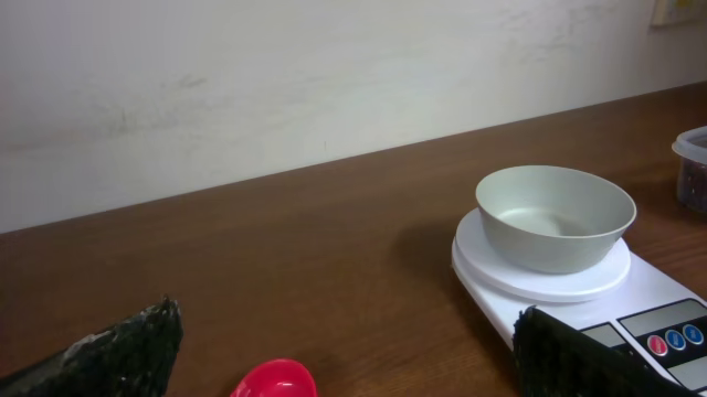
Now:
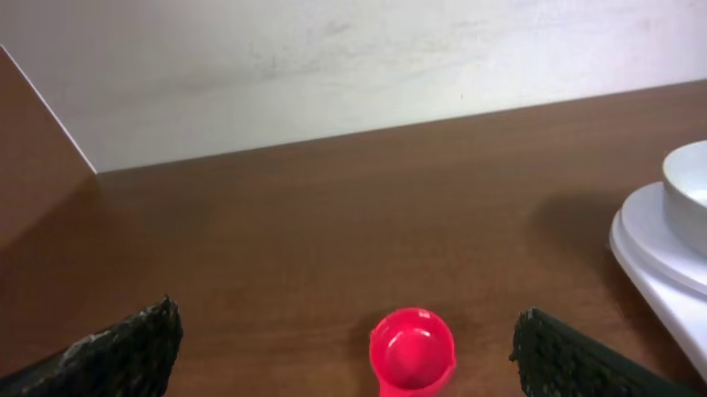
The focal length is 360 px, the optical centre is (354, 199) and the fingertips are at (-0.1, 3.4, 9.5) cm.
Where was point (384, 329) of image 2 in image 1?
[246, 389]
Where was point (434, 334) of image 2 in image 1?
[298, 384]
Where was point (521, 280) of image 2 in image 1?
[383, 311]
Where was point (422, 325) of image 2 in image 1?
[285, 377]
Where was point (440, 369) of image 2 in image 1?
out of view
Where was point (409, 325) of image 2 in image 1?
[272, 380]
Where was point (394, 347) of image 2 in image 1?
out of view
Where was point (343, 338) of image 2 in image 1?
out of view
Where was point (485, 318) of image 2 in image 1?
[352, 355]
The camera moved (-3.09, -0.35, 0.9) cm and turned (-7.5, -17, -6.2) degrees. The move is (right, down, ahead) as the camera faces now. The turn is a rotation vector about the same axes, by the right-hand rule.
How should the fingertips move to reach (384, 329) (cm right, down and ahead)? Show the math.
In image 1: (246, 389)
Lens distortion: small
Without the rotation = (246, 389) rotated by (7.5, 17, 6.2) degrees = (343, 319)
Disparity in x = 343 - 384 = -41 px
Pixels from centre = 343 - 354 = -11 px
Depth = (focal length * move right - pixels from centre * move ahead) / disparity = (360 * (-3.09) - (-11) * 0.9) / (-41) = (-1112.4 - (-9.9)) / (-41) = -1102.5 / (-41) = 26.9 cm
Right of the camera = (x - centre x) * depth / focal length = (384 - 354) * 26.9 / 360 = 2.2 cm
Down from the camera = (y - centre y) * depth / focal length = (329 - 199) * 26.9 / 360 = 9.7 cm
From the fingertips = (right, down, depth) - fingertips = (2.2, 9.7, 26.9) - (-0.1, 3.4, 9.5) = (2.3, 6.3, 17.4) cm
Between the fingers? no
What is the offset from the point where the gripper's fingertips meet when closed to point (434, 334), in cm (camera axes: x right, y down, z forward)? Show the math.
In image 1: (298, 384)
Lens distortion: small
Without the rotation = (298, 384) rotated by (7.5, 17, 6.2) degrees = (390, 325)
Disparity in x = 390 - 434 = -44 px
Pixels from centre = 390 - 354 = 36 px
Depth = (focal length * move right - pixels from centre * move ahead) / disparity = (360 * (-3.09) - 36 * 0.9) / (-44) = (-1112.4 - 32.4) / (-44) = -1144.8 / (-44) = 26.0 cm
Right of the camera = (x - centre x) * depth / focal length = (434 - 354) * 26.0 / 360 = 5.8 cm
Down from the camera = (y - centre y) * depth / focal length = (334 - 199) * 26.0 / 360 = 9.8 cm
From the fingertips = (right, down, depth) - fingertips = (5.8, 9.8, 26.0) - (-0.1, 3.4, 9.5) = (5.9, 6.4, 16.5) cm
Between the fingers? no
